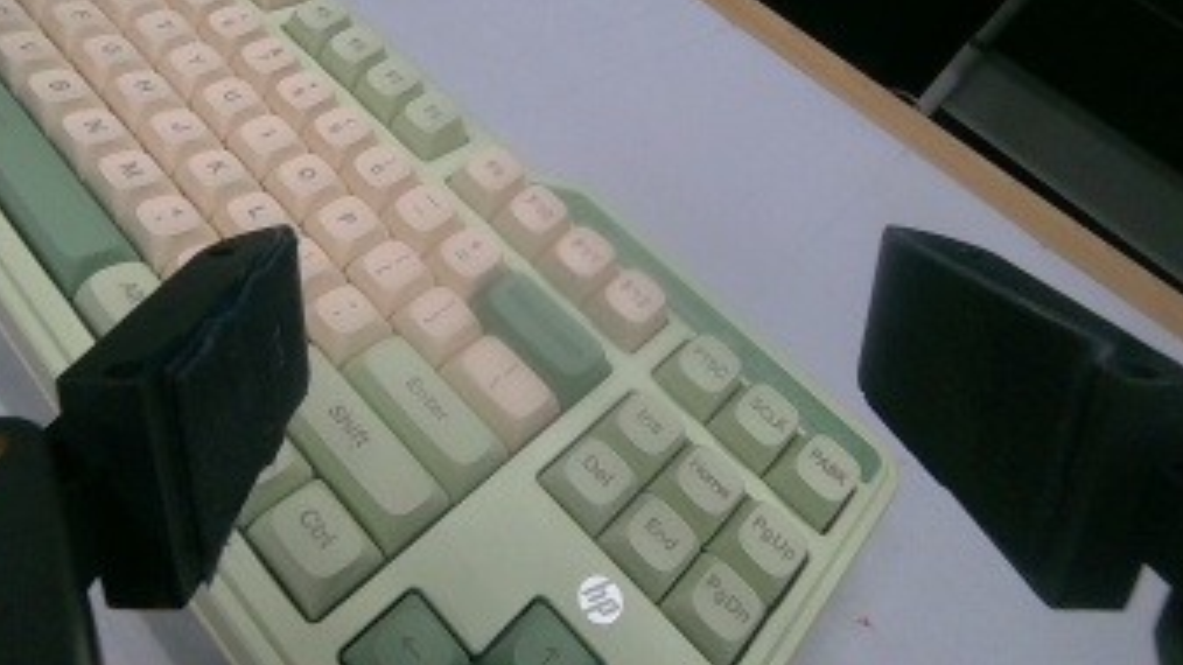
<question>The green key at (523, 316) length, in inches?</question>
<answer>I'd say 1.5 inches.</answer>
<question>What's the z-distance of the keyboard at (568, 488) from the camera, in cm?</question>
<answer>The depth is 17.3 centimetres.</answer>
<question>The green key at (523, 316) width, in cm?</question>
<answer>1.6 centimetres wide.</answer>
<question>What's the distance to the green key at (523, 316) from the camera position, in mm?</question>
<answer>Roughly 197 millimetres.</answer>
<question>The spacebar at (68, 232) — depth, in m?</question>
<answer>Looks like 0.180 metres.</answer>
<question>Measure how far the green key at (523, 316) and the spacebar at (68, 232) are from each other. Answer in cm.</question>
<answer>Straight line: 11.2 centimetres.</answer>
